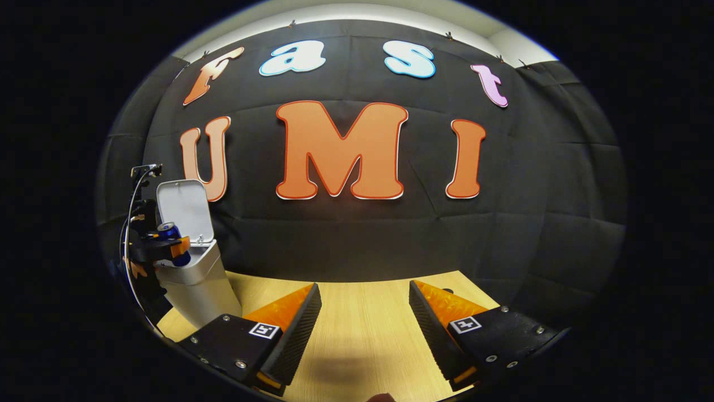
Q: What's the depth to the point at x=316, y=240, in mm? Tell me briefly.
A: 574 mm.
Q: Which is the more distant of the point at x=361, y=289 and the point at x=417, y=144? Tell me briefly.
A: The farther one is the point at x=361, y=289.
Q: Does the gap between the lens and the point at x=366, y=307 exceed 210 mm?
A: Yes
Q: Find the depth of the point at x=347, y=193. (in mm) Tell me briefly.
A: It's about 533 mm away.
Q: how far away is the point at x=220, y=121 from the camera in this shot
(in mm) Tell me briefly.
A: Roughly 430 mm.
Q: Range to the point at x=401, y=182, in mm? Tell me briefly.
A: Close to 533 mm.
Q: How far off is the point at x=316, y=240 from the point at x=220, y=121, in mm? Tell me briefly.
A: About 587 mm apart.
